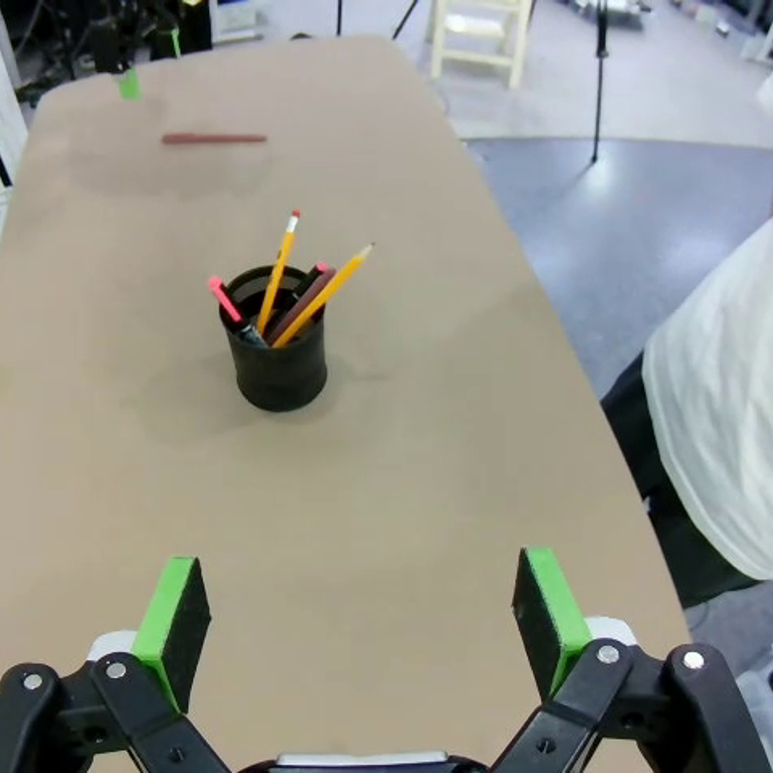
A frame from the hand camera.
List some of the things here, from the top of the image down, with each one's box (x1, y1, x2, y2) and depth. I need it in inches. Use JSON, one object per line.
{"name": "white step stool", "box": [430, 0, 533, 89], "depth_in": 97.4}
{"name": "pink marker", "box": [208, 275, 267, 348], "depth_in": 17.4}

